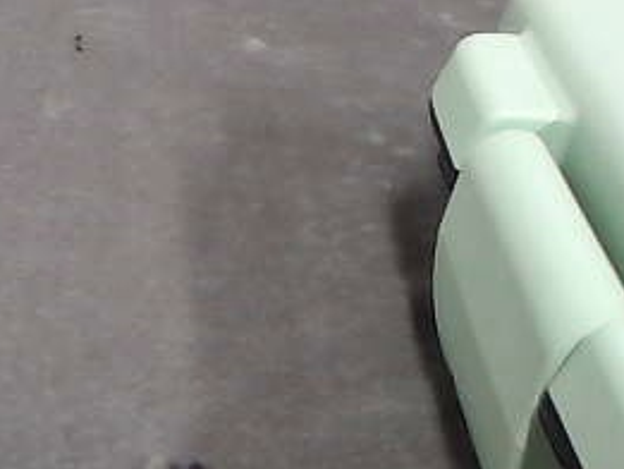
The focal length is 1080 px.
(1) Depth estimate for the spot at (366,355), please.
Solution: Roughly 31.5 cm.
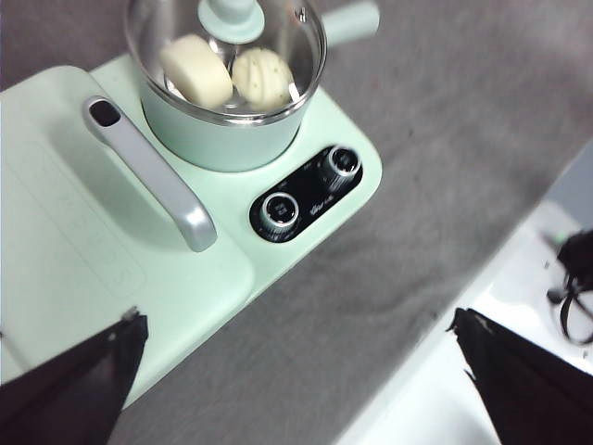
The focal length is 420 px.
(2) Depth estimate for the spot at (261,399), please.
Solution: Roughly 38.8 cm.
